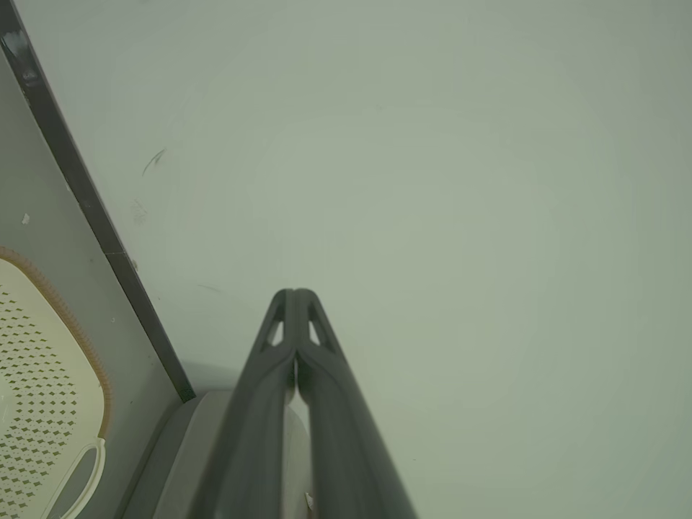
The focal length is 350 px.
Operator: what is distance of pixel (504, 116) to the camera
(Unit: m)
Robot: 0.46 meters.
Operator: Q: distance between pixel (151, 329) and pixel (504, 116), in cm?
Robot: The distance is about 73 centimeters.
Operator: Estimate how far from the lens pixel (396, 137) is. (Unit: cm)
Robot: Depth: 48 centimeters.
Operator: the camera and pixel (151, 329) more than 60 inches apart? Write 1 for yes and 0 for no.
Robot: 0
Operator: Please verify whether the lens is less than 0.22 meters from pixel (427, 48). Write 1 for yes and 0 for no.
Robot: 0
